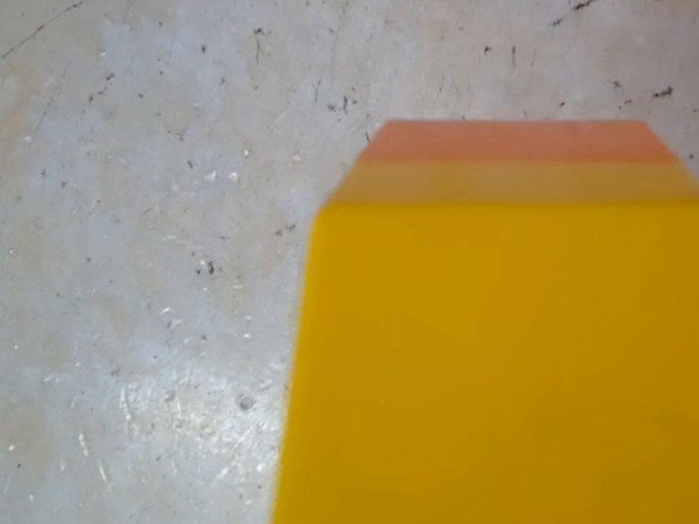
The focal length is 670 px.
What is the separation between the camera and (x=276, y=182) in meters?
0.24

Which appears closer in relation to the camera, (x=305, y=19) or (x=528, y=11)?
(x=528, y=11)

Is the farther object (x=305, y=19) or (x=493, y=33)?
(x=305, y=19)

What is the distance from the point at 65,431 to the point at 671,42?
25.0cm

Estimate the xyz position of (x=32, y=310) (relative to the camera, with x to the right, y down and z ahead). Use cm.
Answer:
(-11.0, 1.5, 27.8)

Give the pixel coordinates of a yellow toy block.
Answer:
(526, 394)

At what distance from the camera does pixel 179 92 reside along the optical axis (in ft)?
0.81

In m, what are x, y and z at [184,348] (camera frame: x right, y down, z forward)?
(-0.055, 0.027, 0.259)

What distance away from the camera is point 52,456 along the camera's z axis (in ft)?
0.93

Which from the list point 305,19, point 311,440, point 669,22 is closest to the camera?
point 311,440

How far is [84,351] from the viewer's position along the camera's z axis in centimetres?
27.3

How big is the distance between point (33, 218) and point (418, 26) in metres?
0.16

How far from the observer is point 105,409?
273mm

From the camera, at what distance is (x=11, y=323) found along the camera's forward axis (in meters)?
0.28

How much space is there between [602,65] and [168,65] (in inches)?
5.92

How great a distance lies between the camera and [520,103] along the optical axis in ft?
0.68

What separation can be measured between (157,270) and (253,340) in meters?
0.04

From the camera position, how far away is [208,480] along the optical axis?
0.861 feet
